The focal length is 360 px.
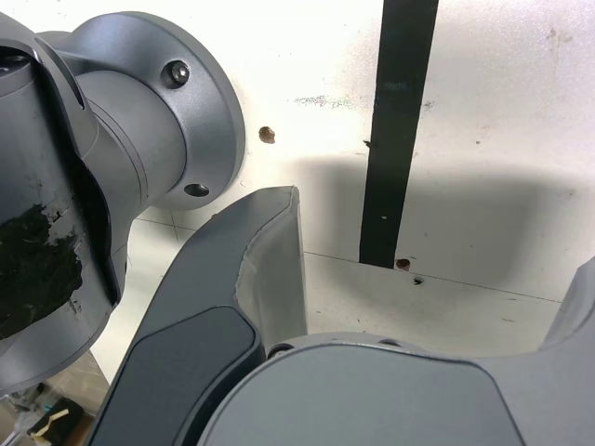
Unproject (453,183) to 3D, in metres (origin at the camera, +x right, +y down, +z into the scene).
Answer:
(0.074, -0.019, 0.169)

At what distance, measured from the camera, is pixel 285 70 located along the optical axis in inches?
6.43

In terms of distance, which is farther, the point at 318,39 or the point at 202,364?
the point at 318,39

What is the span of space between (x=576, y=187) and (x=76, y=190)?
19.9 centimetres

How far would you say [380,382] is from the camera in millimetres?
54

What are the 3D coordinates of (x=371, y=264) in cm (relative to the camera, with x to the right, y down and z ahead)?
(4.5, 2.4, 21.2)

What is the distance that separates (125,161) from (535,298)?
8.30 inches

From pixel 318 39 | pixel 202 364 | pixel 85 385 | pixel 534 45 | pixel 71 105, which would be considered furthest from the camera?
pixel 85 385

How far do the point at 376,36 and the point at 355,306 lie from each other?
0.16 metres

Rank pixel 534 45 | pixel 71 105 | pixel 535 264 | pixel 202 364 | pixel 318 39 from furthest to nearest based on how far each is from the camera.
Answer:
pixel 535 264 → pixel 318 39 → pixel 534 45 → pixel 71 105 → pixel 202 364

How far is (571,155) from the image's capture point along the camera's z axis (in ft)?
0.48

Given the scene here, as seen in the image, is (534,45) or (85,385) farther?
(85,385)

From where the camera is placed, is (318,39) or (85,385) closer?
(318,39)

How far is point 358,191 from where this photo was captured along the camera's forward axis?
187 millimetres

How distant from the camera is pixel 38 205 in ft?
0.36

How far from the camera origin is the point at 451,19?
13.4cm

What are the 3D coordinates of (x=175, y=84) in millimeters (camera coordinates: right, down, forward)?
(-54, -64, 164)

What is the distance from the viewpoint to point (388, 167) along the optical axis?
175mm

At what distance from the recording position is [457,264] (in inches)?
7.62

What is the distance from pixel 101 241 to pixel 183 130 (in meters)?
0.06

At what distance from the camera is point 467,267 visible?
193 millimetres

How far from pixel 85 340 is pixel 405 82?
16.9 cm

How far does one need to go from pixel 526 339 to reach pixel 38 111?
25.4 centimetres
